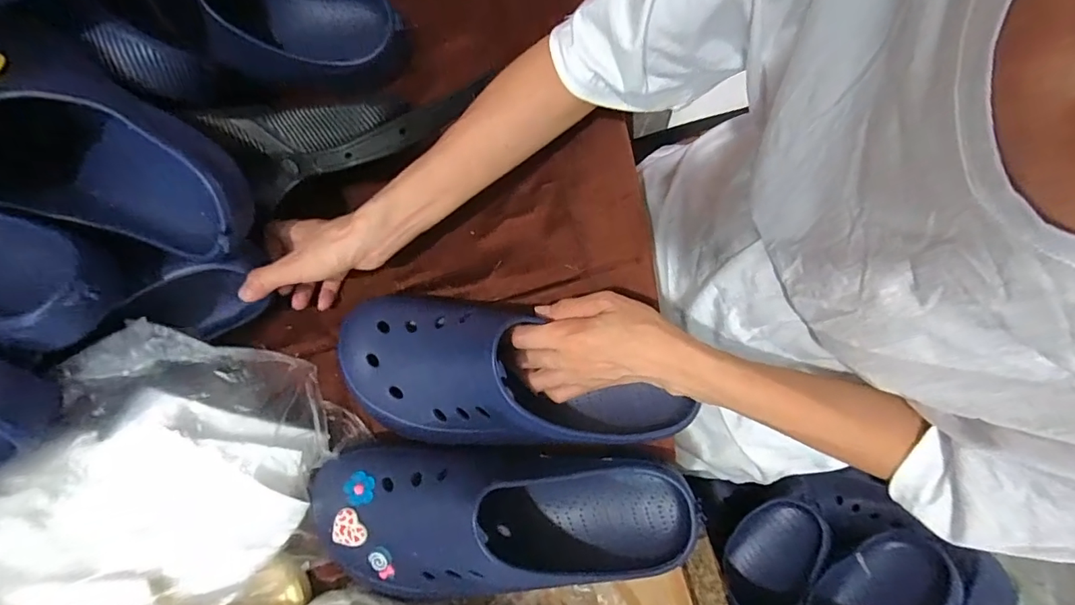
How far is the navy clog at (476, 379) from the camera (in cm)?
39.0
